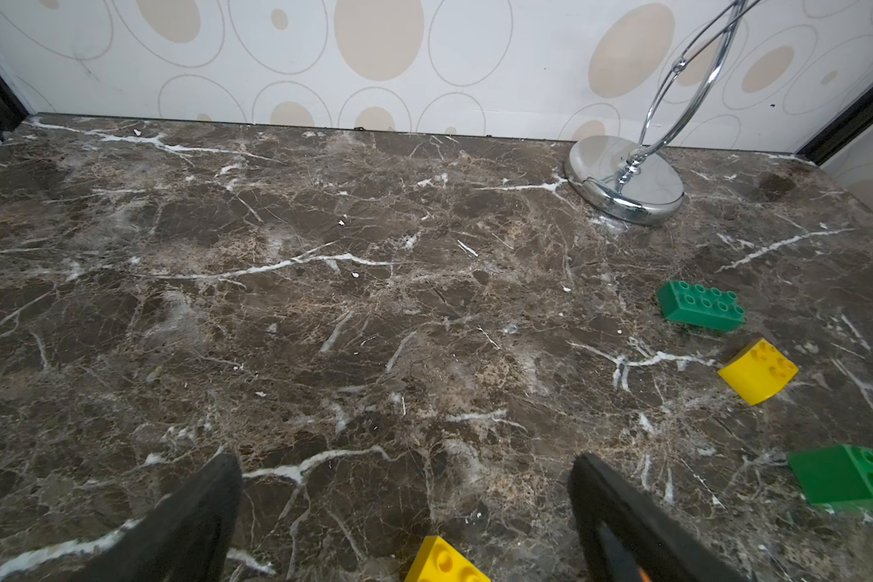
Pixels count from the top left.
Q: Is the small green brick at (695,305) positioned to the left or right of the gripper in this frame? Reply in plain English.
A: To line up with the small green brick at (695,305), the gripper must shift right.
Q: Is the yellow brick at (758,373) positioned to the left or right of the gripper in this frame? Reply in plain English.
A: To line up with the yellow brick at (758,373), the gripper must shift right.
Q: By how much should the gripper move forward to bring its tips level with the yellow brick at (758,373)? Reply in plain English.
A: Looking down the gripper's axis, the fingertips are behind the yellow brick at (758,373) by 154 mm.
Q: How far is the small green brick at (695,305) in front of your fingers, counting only the gripper's forward direction? Reply in plain English.
A: The fingertips would draw level with the small green brick at (695,305) after a forward move of 208 mm.
